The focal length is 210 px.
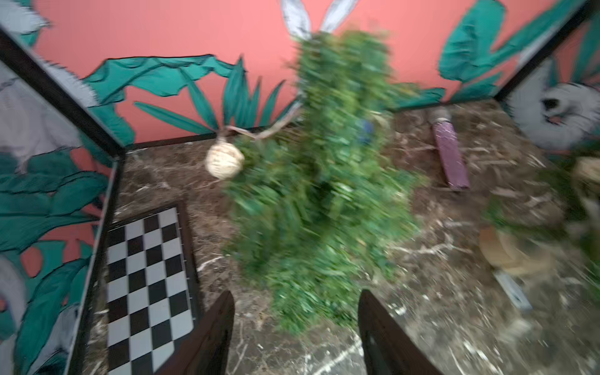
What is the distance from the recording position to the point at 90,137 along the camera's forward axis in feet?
1.652

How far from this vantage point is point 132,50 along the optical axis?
0.402 metres

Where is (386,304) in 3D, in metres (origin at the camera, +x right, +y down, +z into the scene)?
(0.173, 0.217, 0.398)

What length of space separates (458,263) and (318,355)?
13.11 inches

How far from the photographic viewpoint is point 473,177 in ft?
1.773

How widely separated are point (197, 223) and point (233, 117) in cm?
28.3

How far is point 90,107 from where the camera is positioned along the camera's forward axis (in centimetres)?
47.3

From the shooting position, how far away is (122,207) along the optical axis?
18.66 inches

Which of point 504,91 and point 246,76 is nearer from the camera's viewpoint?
point 246,76

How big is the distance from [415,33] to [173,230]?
0.686 metres

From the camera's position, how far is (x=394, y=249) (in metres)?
0.448

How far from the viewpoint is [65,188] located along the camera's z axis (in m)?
0.427

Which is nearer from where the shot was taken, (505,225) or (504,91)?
(505,225)

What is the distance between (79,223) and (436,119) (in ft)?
2.953

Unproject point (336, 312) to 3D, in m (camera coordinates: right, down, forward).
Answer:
(0.055, 0.159, 0.273)

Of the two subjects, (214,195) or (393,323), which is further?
(214,195)

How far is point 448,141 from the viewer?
21.63 inches

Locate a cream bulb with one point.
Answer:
(224, 161)
